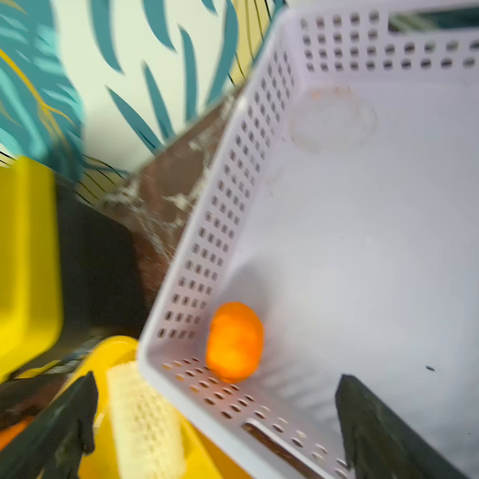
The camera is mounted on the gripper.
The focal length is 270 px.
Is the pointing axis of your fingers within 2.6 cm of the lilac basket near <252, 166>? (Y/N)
N
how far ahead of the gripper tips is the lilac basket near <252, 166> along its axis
8.7 in along the approach axis.
